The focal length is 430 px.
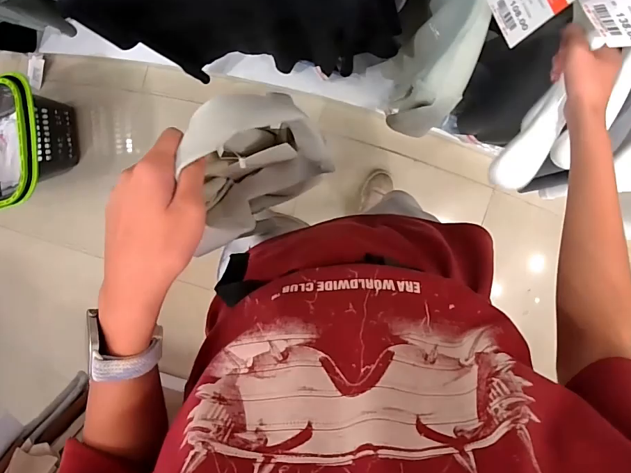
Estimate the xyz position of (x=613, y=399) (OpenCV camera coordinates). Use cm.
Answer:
(21.7, 11.1, 23.6)

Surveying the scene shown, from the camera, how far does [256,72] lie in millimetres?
1160

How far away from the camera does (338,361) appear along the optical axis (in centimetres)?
26.4

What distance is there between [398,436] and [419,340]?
0.277 ft

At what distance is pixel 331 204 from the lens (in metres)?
1.397

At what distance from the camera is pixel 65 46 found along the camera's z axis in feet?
4.079

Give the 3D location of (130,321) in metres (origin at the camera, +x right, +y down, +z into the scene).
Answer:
(-0.126, 0.055, 0.265)

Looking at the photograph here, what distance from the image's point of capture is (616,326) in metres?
0.313

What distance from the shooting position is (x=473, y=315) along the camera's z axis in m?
0.312

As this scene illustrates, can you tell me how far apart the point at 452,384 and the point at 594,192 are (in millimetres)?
238

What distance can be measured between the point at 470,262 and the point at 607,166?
184mm

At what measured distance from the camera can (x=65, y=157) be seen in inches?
49.82

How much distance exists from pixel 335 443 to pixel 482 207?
1324 millimetres

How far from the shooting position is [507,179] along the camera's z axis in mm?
456

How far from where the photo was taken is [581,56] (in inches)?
12.90

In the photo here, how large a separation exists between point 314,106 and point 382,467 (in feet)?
3.904

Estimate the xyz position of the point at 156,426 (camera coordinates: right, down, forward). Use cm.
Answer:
(-13.9, 16.1, 32.4)
